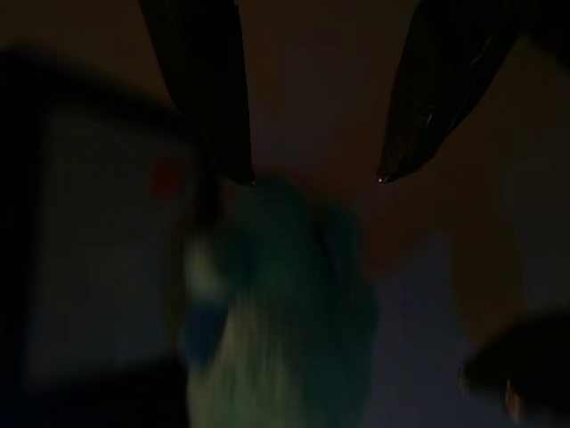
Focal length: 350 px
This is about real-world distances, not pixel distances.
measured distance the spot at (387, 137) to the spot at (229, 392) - 9.2 cm
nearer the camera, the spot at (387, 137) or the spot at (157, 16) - the spot at (157, 16)
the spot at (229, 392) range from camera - 11.2 cm
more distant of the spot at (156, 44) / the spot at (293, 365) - the spot at (293, 365)
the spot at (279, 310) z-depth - 11.5 cm
